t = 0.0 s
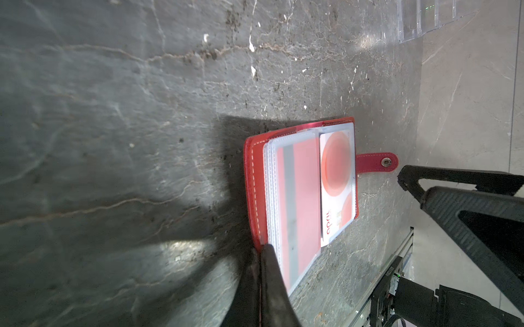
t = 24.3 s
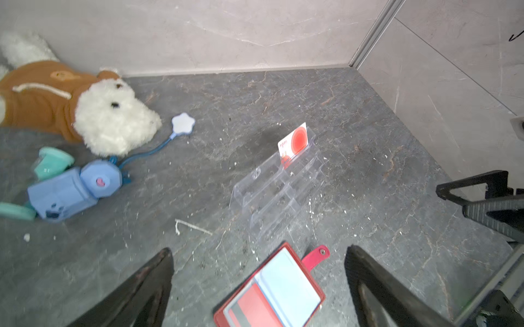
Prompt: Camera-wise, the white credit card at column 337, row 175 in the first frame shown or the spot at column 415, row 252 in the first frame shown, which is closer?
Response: the white credit card at column 337, row 175 in the first frame shown

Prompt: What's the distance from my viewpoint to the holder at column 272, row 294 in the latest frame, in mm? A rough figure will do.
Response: ~295 mm

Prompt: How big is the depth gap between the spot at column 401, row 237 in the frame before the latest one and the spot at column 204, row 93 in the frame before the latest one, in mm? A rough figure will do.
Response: ~361 mm

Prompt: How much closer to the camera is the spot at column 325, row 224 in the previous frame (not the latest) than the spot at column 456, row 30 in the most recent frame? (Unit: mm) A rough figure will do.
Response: 384 mm

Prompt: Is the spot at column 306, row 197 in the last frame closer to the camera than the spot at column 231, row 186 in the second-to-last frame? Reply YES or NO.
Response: NO

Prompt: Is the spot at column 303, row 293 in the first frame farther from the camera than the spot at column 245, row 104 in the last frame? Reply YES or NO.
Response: NO

